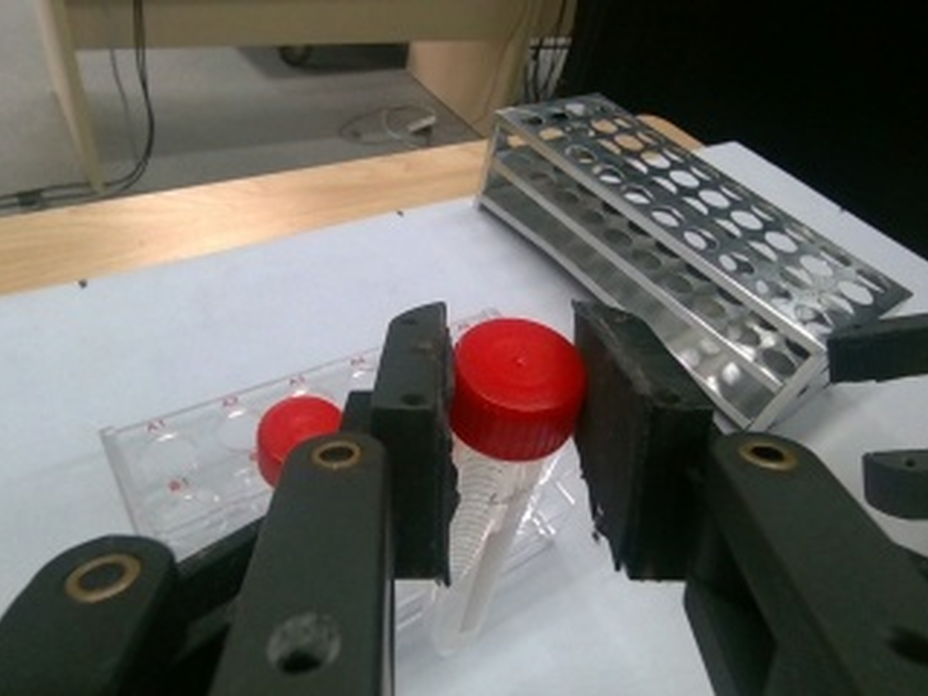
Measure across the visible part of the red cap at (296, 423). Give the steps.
True span ≈ 1.9 cm
Edge pixels: (258, 459), (322, 401)
Span in pixels = √((322 − 258)² + (459 − 401)²) = 86 px
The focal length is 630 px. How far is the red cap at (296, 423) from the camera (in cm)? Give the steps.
Distance = focal length × true span / span in pixels = 630 × 1.9 / 86 = 13.9 cm
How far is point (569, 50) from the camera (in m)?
1.476
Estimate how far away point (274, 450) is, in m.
0.136
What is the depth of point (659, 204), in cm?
35.8
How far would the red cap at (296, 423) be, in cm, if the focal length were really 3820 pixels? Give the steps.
Distance = focal length × true span / span in pixels = 3820 × 1.9 / 86 = 84.4 cm
